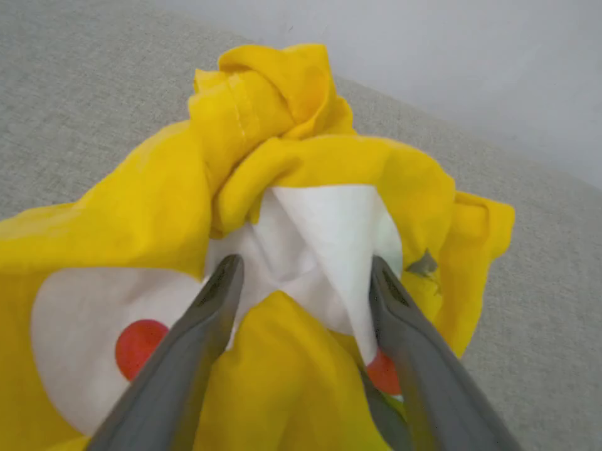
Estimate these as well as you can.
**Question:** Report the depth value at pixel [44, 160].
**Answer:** 5.3 inches

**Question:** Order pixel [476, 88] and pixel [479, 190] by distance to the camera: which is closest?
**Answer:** pixel [479, 190]

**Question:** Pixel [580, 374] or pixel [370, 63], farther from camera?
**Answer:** pixel [370, 63]

